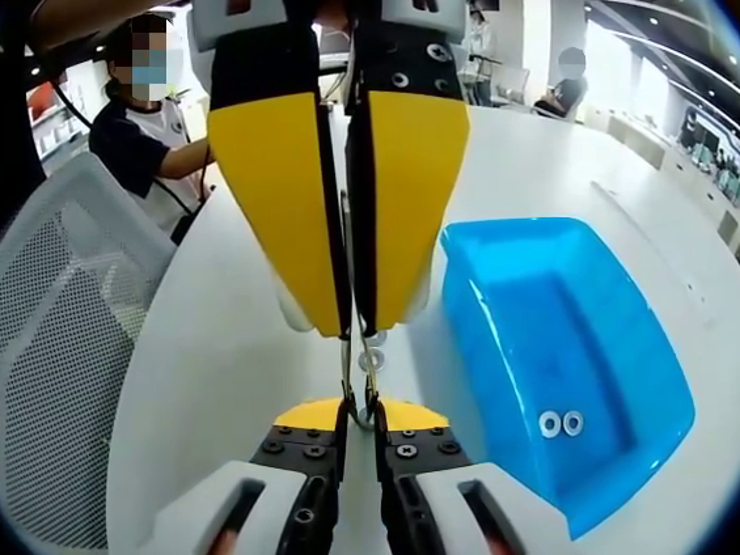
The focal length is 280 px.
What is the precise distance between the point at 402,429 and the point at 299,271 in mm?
64

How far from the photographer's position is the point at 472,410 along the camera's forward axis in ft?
0.422

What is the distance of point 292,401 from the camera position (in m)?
0.137

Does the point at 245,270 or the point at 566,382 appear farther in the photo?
the point at 245,270

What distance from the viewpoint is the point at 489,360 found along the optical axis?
0.115 meters

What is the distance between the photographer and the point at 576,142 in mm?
478

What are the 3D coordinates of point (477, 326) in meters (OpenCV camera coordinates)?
(0.052, 0.024, 0.125)

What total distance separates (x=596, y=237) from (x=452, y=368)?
137 millimetres

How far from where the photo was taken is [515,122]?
1.731ft

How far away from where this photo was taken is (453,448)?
68 millimetres

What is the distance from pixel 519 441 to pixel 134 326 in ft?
0.955

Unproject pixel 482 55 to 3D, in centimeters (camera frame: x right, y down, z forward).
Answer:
(72.3, -139.8, 122.4)

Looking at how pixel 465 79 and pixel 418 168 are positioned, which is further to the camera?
pixel 465 79

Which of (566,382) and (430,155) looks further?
(566,382)

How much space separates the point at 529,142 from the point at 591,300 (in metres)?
0.419

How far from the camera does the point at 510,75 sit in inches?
95.95

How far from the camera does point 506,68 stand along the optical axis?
244.1 cm

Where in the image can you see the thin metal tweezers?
(347,372)
